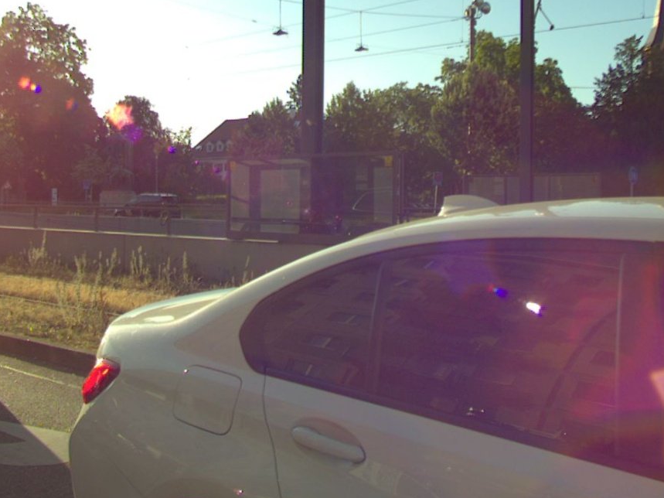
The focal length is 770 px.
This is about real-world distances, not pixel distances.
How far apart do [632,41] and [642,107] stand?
7407 mm

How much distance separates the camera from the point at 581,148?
67189 millimetres

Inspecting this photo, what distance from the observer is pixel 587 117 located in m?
68.4

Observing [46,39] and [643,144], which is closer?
[643,144]

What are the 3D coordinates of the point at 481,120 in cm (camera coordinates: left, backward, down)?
(-663, -3494, -563)

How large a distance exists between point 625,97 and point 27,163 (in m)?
55.1

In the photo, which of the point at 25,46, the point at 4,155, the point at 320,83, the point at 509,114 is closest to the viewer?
the point at 320,83

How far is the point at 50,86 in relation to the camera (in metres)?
67.0

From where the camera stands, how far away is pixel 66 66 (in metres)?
70.8

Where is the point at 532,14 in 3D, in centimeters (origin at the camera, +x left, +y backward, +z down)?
(-443, -1722, -507)

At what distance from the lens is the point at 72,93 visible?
69588 mm

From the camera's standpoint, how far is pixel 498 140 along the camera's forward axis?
36047 millimetres

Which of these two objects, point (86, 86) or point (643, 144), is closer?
point (643, 144)

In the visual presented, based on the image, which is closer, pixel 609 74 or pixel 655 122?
pixel 655 122

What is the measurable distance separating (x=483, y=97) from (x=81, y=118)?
45856 mm

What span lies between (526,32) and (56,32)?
65610mm

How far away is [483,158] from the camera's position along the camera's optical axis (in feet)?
116

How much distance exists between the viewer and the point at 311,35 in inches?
423

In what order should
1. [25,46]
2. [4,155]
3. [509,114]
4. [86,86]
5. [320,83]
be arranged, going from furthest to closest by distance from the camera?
[86,86], [25,46], [4,155], [509,114], [320,83]

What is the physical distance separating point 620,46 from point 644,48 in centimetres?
216

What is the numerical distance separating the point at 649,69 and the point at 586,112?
6142 mm

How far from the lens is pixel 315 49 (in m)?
10.8

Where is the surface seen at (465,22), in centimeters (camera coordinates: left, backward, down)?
(-729, -4253, -1214)
